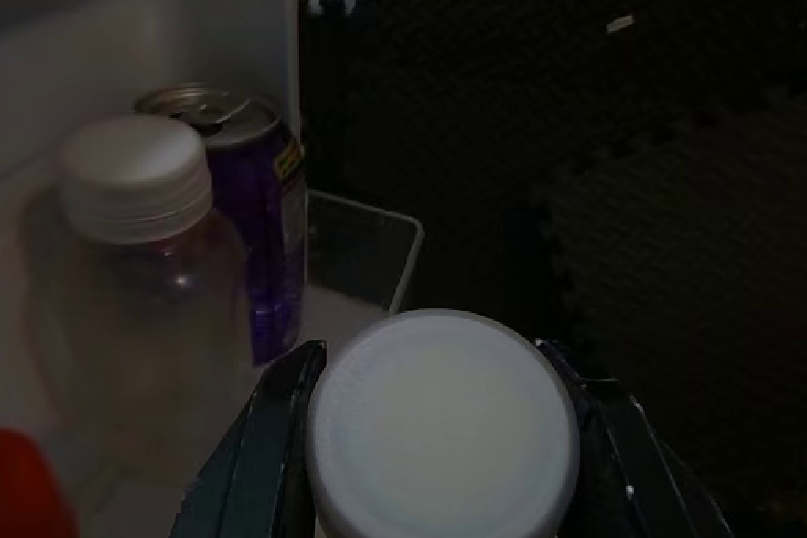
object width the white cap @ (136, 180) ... 1.8 inches
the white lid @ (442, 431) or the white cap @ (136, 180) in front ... The white lid
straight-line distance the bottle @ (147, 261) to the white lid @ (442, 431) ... 6.3 inches
